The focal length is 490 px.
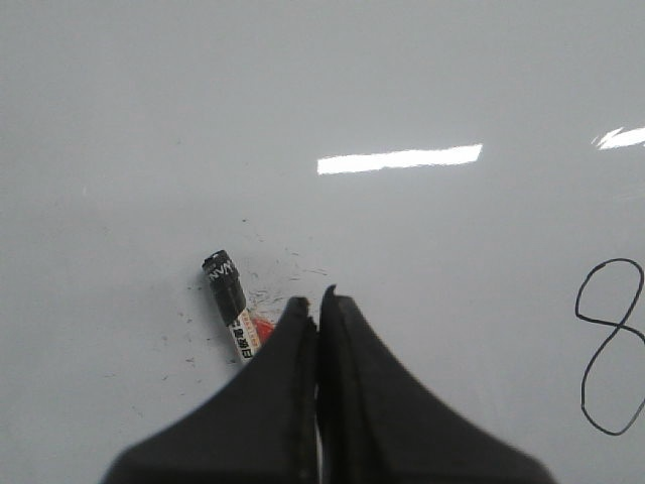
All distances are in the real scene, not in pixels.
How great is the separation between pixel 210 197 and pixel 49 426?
0.638ft

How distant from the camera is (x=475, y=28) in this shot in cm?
35.2

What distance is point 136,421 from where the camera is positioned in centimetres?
35.2

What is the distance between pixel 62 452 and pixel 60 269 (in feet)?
0.424

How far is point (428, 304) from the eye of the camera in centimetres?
36.4

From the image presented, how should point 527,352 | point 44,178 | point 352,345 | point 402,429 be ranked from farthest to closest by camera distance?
point 527,352 → point 44,178 → point 352,345 → point 402,429

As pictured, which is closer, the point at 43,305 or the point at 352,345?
the point at 352,345

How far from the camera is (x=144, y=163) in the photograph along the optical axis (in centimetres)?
34.0

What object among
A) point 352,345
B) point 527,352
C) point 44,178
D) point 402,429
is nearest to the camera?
point 402,429

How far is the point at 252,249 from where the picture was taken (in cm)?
35.1

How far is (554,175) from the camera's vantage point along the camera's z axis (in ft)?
1.191

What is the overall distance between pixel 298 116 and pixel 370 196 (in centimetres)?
7.6

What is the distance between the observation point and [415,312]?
1.193 ft

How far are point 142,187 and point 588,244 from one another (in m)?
0.323

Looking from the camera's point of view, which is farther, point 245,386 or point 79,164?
point 79,164

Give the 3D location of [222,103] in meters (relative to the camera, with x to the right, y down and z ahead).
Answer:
(-0.070, -0.080, 0.342)

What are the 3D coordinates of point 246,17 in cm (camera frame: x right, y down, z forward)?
(-5.3, -13.8, 33.9)

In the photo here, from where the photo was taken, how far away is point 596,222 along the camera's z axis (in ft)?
1.203

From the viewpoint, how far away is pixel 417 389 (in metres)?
0.077

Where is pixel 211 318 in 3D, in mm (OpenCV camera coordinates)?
(-80, 70, 351)

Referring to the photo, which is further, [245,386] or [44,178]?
[44,178]

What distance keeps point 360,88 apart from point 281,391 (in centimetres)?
30.2

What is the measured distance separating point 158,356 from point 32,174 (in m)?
0.150
